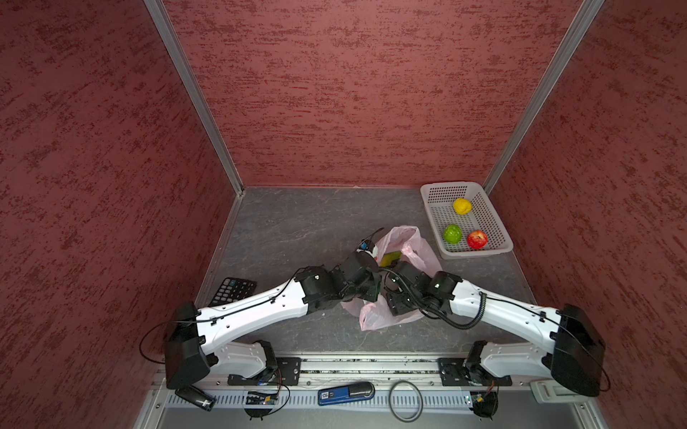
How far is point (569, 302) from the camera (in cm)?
45.4
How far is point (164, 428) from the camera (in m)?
0.691
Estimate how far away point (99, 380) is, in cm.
57.6
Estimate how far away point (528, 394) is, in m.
0.728
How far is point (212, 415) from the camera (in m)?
0.697
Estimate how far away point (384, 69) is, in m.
0.851
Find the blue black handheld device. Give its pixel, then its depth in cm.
(363, 389), 67.6 cm
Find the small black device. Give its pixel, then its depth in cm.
(199, 398), 68.4 cm
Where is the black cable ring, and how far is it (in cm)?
(403, 381), 73.6 cm
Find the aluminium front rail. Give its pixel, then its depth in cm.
(406, 372), 76.5 cm
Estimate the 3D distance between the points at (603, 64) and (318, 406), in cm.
120.9
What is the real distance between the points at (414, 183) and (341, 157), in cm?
37.7
